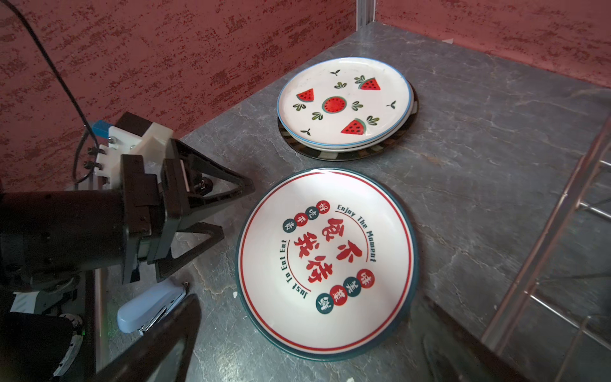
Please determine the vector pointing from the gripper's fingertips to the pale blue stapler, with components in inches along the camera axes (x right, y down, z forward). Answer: (-6.2, 2.8, 5.3)
